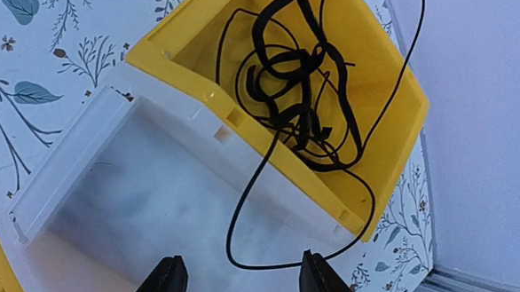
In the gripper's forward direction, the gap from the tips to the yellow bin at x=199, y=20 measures 4.2 inches.
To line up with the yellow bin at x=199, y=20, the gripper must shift left.
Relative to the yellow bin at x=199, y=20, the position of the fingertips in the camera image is lower.
